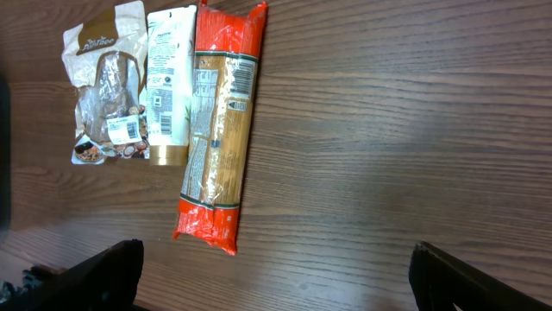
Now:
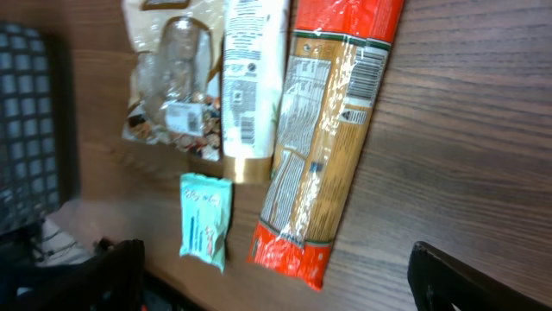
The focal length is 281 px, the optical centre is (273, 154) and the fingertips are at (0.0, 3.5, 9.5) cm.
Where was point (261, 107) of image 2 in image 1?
[176, 108]
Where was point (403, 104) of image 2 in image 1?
[272, 97]
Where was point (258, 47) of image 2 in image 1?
[171, 65]
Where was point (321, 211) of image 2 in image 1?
[224, 179]
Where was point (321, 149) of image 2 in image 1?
[217, 129]
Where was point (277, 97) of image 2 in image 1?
[188, 101]
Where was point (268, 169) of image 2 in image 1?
[185, 155]
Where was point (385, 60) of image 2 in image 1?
[256, 68]
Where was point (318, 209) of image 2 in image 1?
[221, 177]
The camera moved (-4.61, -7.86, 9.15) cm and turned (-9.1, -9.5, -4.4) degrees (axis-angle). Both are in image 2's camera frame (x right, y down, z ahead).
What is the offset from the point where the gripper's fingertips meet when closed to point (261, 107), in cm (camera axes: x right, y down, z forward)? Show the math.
Match in image 1: (176, 108)
Lens distortion: small
Without the rotation = (176, 108) rotated by (9.1, 9.5, 4.4) degrees = (228, 58)
Disparity in y = 58 - 107 = -49 px
Pixels from centre = 58 - 154 = -96 px
Depth = (focal length * move down - pixels from centre * move ahead) / disparity = (281 * (-7.86) - (-96) * 9.15) / (-49) = (-2208.66 - (-878.4)) / (-49) = -1330.26 / (-49) = 27.1 cm
Right of the camera = (x - centre x) * depth / focal length = (261 - 273) * 27.1 / 281 = -1.2 cm
Down from the camera = (y - centre y) * depth / focal length = (107 - 154) * 27.1 / 281 = -4.5 cm
From the fingertips = (right, down, depth) - fingertips = (-1.2, -4.5, 27.1) - (0.0, 3.5, 9.5) = (-1.2, -8.0, 17.6) cm
Would closing now pinch that exact spot? no
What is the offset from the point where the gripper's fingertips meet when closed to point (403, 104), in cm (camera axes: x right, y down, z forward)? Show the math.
Match in image 1: (272, 97)
Lens distortion: small
Without the rotation = (272, 97) rotated by (9.1, 9.5, 4.4) degrees = (327, 49)
Disparity in x = 327 - 403 = -76 px
Pixels from centre = 327 - 273 = 54 px
Depth = (focal length * move right - pixels from centre * move ahead) / disparity = (281 * (-4.61) - 54 * 9.15) / (-76) = (-1295.41 - 494.1) / (-76) = -1789.51 / (-76) = 23.5 cm
Right of the camera = (x - centre x) * depth / focal length = (403 - 273) * 23.5 / 281 = 10.9 cm
Down from the camera = (y - centre y) * depth / focal length = (104 - 154) * 23.5 / 281 = -4.2 cm
From the fingertips = (right, down, depth) - fingertips = (10.9, -4.2, 23.5) - (0.0, 3.5, 9.5) = (10.9, -7.7, 14.0) cm
Would closing now pinch that exact spot? no
